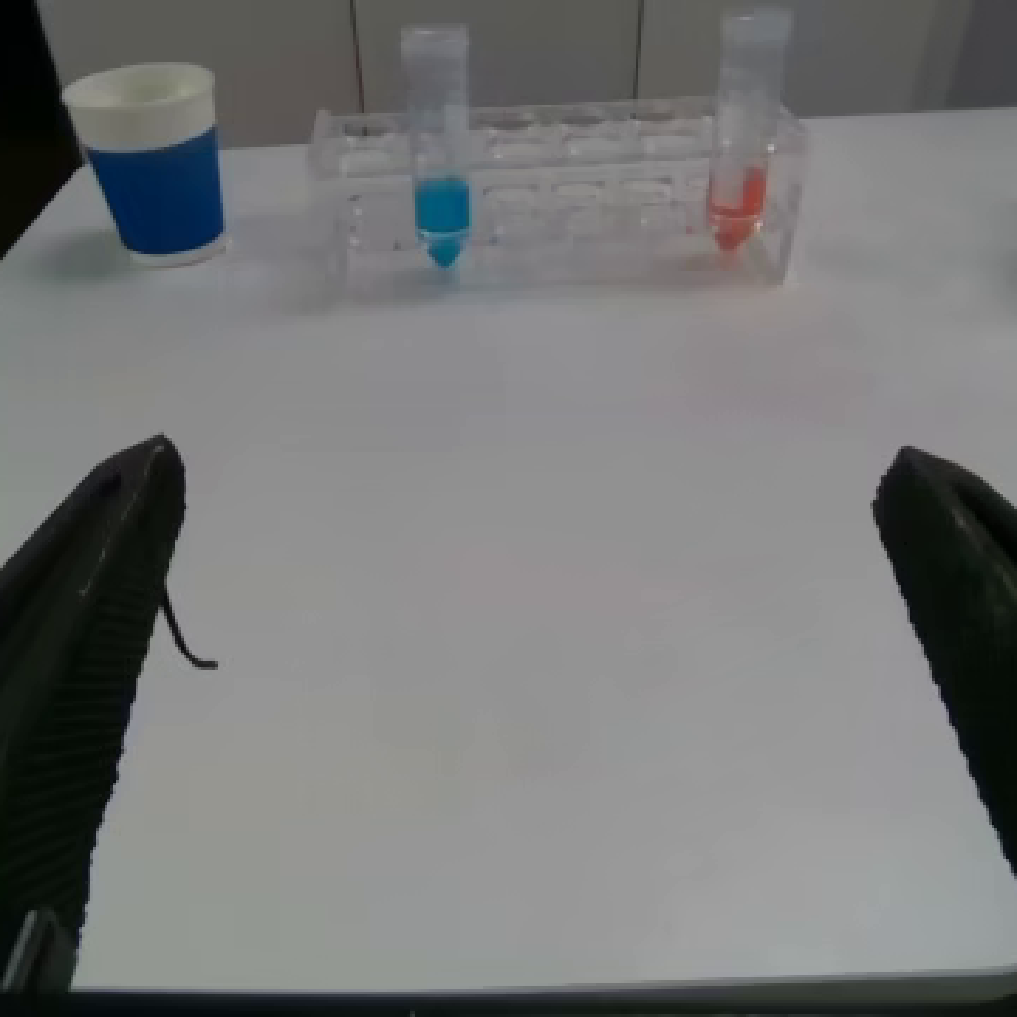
If someone looked at this image through the back of the sheet, on which side of the white-and-blue paper cup would they see the blue test tube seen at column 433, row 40, right or left?
left
Numbering the items starting from the image's right edge, which gets number 1, the blue test tube or the white-and-blue paper cup?
the blue test tube
